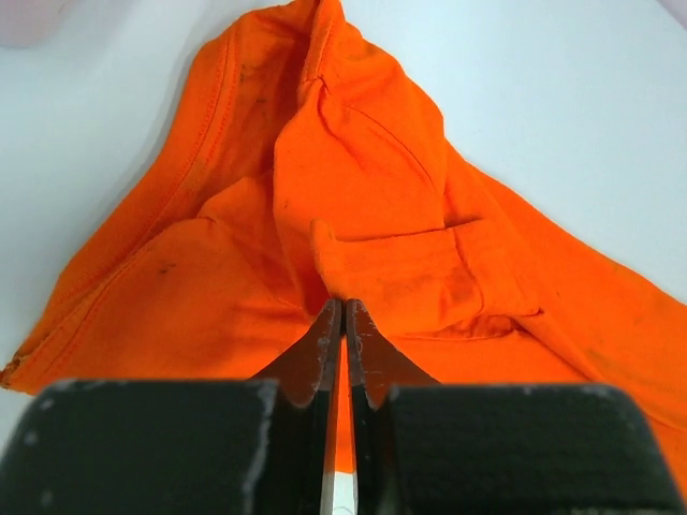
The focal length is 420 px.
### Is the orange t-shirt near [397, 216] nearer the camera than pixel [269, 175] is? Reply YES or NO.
NO

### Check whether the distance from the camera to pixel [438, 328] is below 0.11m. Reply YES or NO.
NO

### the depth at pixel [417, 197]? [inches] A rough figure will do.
10in

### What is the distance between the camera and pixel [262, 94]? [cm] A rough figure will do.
22cm

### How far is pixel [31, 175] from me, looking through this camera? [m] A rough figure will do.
0.17m

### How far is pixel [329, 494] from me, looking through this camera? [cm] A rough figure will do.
8cm

